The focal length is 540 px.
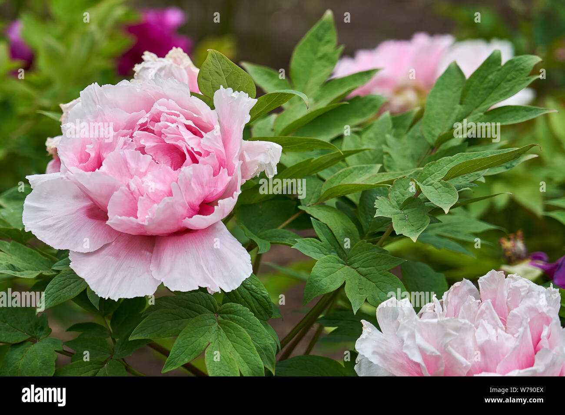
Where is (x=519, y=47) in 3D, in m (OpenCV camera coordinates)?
(0.68, -0.46, 1.55)

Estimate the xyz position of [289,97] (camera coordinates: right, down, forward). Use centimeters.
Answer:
(1, -11, 54)

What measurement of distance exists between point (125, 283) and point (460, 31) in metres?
1.86

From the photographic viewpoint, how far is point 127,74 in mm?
1513

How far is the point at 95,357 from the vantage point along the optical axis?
0.53m

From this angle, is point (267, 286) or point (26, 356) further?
point (267, 286)

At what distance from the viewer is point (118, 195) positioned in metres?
0.46

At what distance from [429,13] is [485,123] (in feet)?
11.3

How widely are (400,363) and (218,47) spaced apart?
128 cm

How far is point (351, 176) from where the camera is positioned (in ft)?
1.97

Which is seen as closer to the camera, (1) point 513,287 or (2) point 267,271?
(1) point 513,287

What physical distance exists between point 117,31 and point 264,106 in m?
1.10

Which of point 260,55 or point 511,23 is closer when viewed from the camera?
point 511,23

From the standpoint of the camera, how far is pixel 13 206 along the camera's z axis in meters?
0.68

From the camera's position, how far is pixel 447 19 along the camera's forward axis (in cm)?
356

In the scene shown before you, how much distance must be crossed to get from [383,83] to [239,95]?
2.26 ft

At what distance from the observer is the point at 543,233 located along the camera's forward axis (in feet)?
3.63

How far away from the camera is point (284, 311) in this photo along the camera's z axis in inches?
77.4

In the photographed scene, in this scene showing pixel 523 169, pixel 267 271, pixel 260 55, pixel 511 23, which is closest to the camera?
pixel 523 169

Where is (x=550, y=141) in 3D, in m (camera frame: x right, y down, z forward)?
(0.56, -0.14, 1.13)

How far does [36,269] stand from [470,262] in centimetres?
75

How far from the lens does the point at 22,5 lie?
1.62m

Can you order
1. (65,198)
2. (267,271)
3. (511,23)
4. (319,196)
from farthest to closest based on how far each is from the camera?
1. (511,23)
2. (267,271)
3. (319,196)
4. (65,198)
